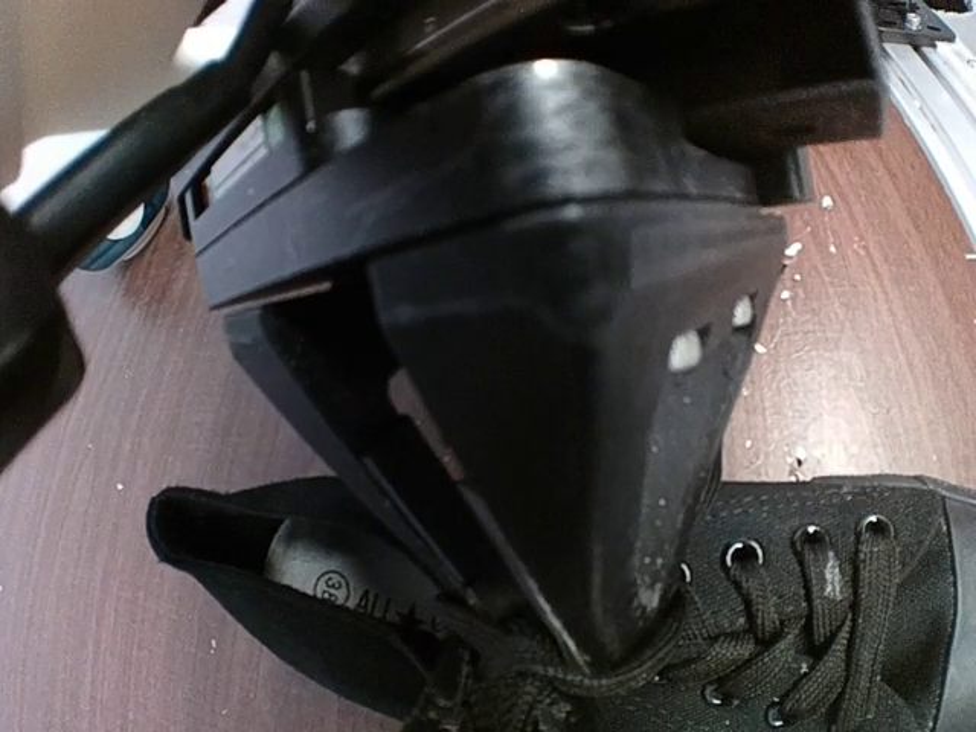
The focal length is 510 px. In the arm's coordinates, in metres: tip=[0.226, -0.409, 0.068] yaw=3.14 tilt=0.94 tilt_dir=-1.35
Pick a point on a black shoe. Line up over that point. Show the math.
Black shoe: pixel (821, 616)
Where the gripper would land: (560, 641)
Error right in the picture: about 0.065 m
Error up in the picture: about 0.000 m
Picture right, in the arm's axes = (cos(yaw), sin(yaw)) = (cos(3.14), sin(3.14)) = (-1.000, 0.002)
Picture up, in the arm's axes = (-sin(yaw), cos(yaw)) = (-0.002, -1.000)
Move = error right * picture right + error up * picture up = 0.065 * (-1.000, 0.002) + 0.000 * (-0.002, -1.000) = (-0.065, 0.000) m
New position = tip + move = (0.226, -0.409) + (-0.065, 0.000) = (0.161, -0.409) m
Distance to move = sqrt((-0.065)^2 + 0.000^2) = 0.065 m
Lined up already (within 0.02 m)? 0.065 >= 0.02, so no
